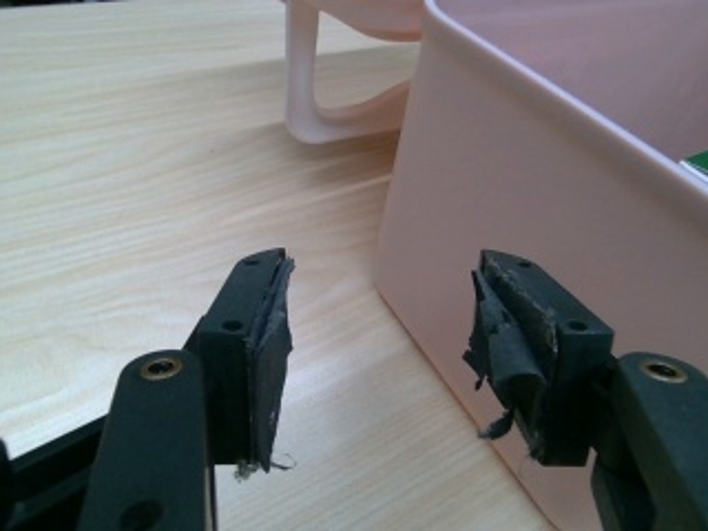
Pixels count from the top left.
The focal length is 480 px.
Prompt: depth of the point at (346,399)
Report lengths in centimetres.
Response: 19.2 centimetres

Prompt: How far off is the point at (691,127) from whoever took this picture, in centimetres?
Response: 27.5 centimetres

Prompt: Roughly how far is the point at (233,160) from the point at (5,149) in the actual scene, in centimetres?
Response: 12.7 centimetres

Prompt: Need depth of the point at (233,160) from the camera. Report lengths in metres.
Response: 0.286 metres

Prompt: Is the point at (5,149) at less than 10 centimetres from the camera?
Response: No

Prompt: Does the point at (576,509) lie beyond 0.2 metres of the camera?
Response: No

